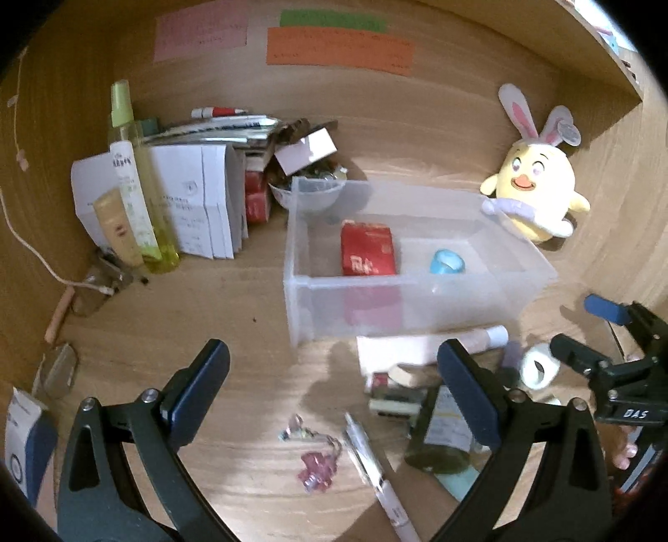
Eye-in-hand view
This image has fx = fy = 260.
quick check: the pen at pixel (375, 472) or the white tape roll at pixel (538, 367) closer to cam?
the pen
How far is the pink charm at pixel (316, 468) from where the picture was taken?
131mm
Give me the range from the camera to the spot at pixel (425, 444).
107mm
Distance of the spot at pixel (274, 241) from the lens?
310mm
